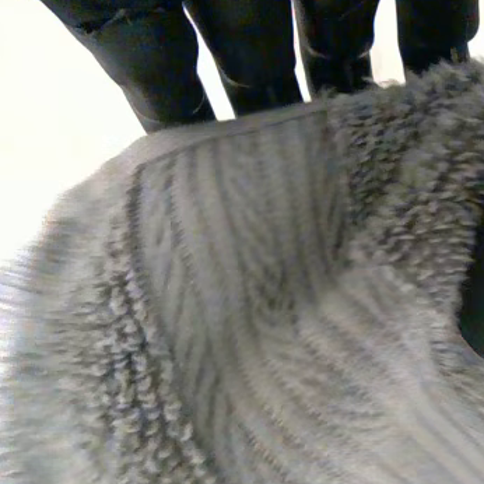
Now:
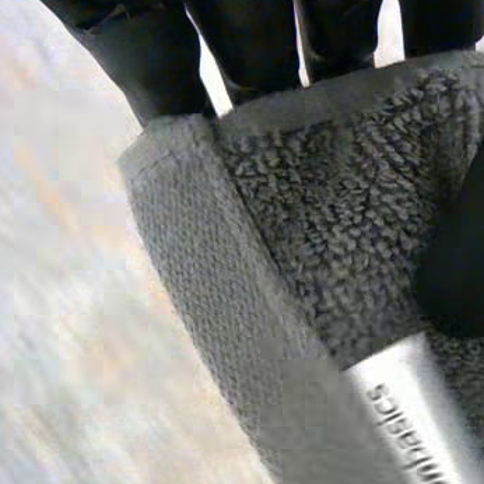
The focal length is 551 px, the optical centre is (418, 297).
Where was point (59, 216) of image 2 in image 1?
out of view
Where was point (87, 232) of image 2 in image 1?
out of view
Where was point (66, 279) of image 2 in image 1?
out of view
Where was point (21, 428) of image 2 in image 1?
out of view
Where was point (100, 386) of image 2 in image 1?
out of view
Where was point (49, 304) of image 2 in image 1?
out of view
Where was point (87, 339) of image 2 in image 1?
out of view
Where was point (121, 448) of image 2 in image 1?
out of view
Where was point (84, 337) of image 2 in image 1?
out of view
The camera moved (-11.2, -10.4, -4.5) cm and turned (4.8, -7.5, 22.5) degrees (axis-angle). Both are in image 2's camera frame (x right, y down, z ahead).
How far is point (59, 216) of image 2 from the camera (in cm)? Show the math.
Same point in image 1: out of view, so can't triangulate
Depth ≈ 59.4 cm
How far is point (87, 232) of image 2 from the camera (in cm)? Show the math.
Same point in image 1: out of view, so can't triangulate
Depth ≈ 59.9 cm
